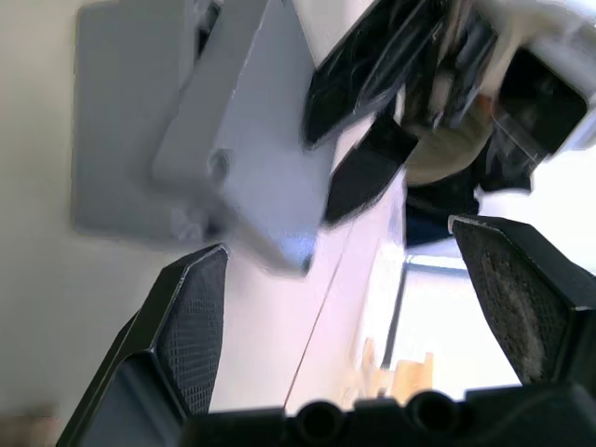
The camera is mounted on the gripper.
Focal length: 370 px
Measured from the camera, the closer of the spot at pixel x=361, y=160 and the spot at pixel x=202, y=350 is the spot at pixel x=202, y=350.
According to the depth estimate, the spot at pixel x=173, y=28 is ninety-two millimetres from the camera.
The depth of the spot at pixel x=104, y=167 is one hundred millimetres.
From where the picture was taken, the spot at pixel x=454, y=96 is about one hundred fifty-two millimetres away.
